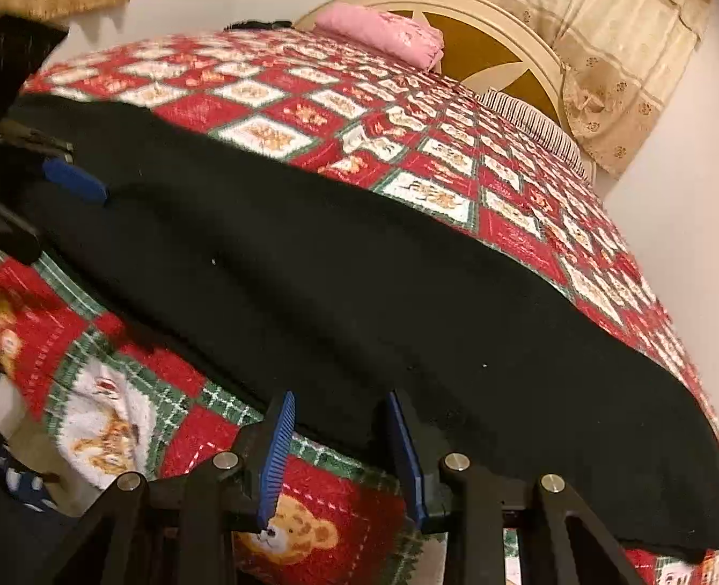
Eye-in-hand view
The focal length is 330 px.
If I'm looking through this camera, how far away is pixel <271, 264>?
1) 0.215 m
2) 0.151 m
=> 2
Where along the depth axis is pixel <349, 518>, counting from the camera?
1) 0.063 m
2) 0.101 m
3) 0.164 m
4) 0.039 m
=> 2
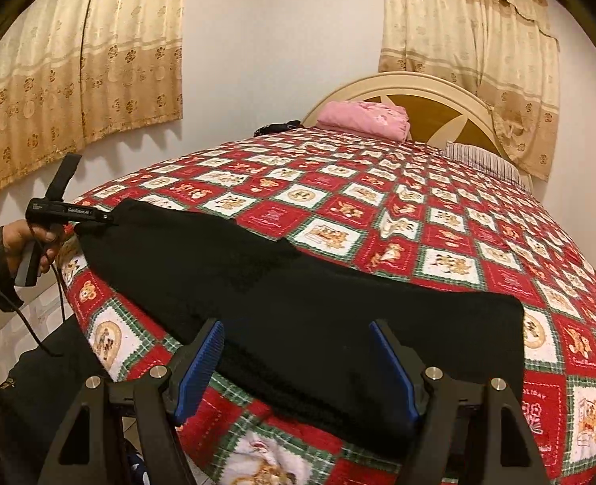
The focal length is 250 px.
If I'm looking through this camera, how far away is pixel <379, 415>?
1) 0.060 m
2) 0.114 m
=> 2
Where along the depth axis is pixel <232, 404>, counting from the camera?
1) 0.139 m
2) 0.462 m
3) 0.207 m
4) 0.309 m
=> 1
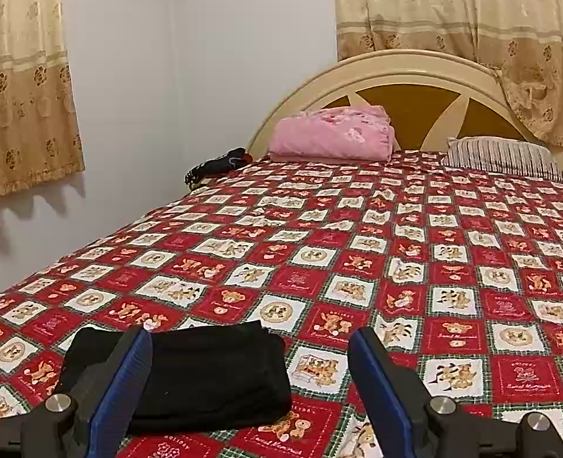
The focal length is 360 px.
If I'm looking through this camera, how far away is pixel <424, 168>?
1) 2.339 m
2) 1.411 m
=> 2
Where along the depth axis is pixel <62, 294>, counting from the camera?
1) 0.325 m
2) 0.614 m
3) 2.182 m
4) 1.157 m
=> 2
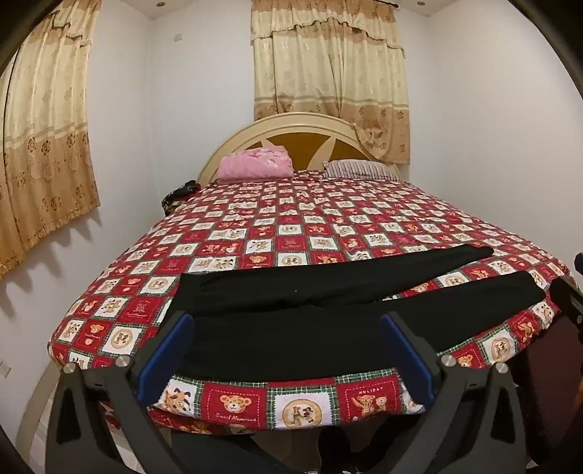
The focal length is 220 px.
If I'm looking through this camera, how far away is pixel <366, 143>?
1) 1.124 m
2) 0.709 m
3) 1.781 m
4) 2.822 m
=> 3
Where along the depth axis is pixel <418, 162>, counting from the camera?
1) 3.801 m
2) 15.771 m
3) 7.742 m
4) 1.866 m
=> 4
